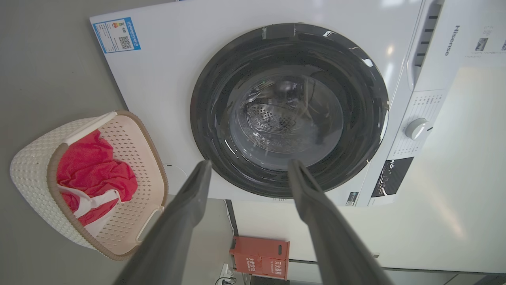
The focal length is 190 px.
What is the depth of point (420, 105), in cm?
48.6
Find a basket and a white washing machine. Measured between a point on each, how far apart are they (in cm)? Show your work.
Basket: at (34, 164), depth ≈ 30.5 cm
White washing machine: at (264, 82), depth ≈ 51.0 cm
Offset across the image ≈ 44.4 cm
Depth offset = 51.0 - 30.5 = 20.5 cm
Total distance = sqrt(offset across the image^2 + depth offset^2) = sqrt(44.4^2 + 20.5^2) = 48.9 cm
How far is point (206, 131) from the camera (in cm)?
57.3
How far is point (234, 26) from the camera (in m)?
0.436
